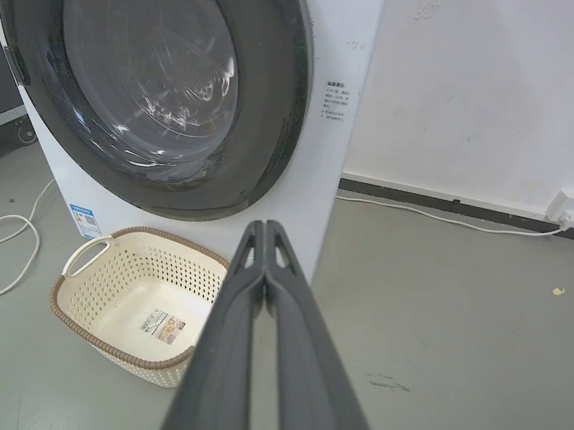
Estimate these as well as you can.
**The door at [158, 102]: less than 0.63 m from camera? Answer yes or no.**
yes

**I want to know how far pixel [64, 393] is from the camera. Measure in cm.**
approx. 48.1 cm

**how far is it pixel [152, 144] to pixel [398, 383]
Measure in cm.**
approx. 66.1 cm

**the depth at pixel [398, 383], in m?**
approx. 0.589 m

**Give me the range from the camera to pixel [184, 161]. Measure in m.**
approx. 0.492 m

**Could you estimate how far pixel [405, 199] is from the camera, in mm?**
approx. 1039 mm

